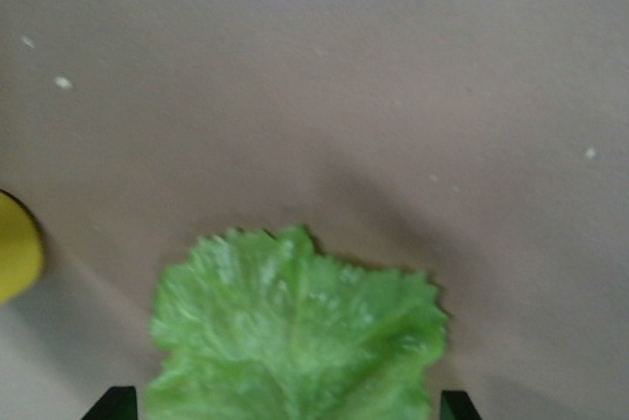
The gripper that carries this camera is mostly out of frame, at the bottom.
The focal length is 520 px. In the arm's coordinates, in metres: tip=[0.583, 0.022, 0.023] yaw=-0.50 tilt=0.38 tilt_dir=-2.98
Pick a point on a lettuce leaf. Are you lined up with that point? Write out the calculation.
Lettuce leaf: at (295, 378)
Going straight down, the gripper lands at: (304, 379)
Offset right in the picture ≈ -0.003 m
Offset up in the picture ≈ -0.001 m
Picture right, in the arm's axes = (cos(yaw), sin(yaw)) = (cos(-0.50), sin(-0.50)) = (0.878, -0.479)
Picture up, in the arm's axes = (-sin(yaw), cos(yaw)) = (0.479, 0.878)
Move = offset right · picture right + offset up · picture up = -0.003 · (0.878, -0.479) + (-0.001) · (0.479, 0.878) = (-0.003, 0.001) m
Target = tip + move = (0.583, 0.022) + (-0.003, 0.001) = (0.580, 0.023) m
Distance to move = √((-0.003)² + 0.001²) = 0.003 m
Lined up (within 0.02 m)? 0.003 < 0.02, so yes
